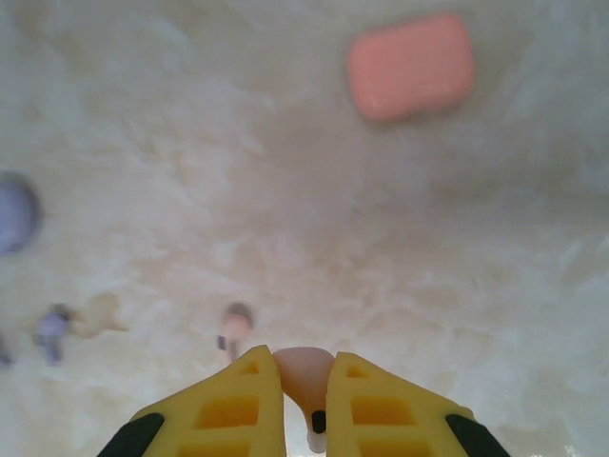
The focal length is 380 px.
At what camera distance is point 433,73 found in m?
0.175

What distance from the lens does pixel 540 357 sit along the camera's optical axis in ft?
0.579

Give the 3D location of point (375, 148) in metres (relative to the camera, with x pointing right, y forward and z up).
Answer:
(0.038, 0.200, 0.045)

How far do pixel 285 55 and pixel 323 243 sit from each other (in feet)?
0.361

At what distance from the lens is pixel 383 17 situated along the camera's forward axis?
0.666ft

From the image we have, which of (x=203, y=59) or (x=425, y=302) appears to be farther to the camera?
(x=203, y=59)

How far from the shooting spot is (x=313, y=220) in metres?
0.205

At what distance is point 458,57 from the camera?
173 mm

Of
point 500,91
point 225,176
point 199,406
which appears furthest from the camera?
point 225,176

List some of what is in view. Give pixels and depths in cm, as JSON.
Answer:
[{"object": "worktop", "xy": [314, 210], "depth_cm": 20.6}, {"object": "pink earbud", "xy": [303, 380], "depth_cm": 8.2}, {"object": "purple earbud", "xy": [52, 327], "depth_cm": 22.9}, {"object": "blurred orange case", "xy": [411, 65], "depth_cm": 17.8}]

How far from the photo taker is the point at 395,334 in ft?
0.630

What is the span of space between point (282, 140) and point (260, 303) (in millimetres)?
92

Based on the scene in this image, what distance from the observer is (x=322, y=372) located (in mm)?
81

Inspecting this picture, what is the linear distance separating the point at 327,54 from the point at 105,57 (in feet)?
0.488

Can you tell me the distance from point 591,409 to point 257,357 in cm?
17.4

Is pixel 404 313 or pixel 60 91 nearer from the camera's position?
pixel 404 313

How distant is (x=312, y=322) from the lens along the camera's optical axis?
20.2 centimetres

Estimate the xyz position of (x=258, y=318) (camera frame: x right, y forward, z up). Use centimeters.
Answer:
(-2.6, 20.9, -4.8)
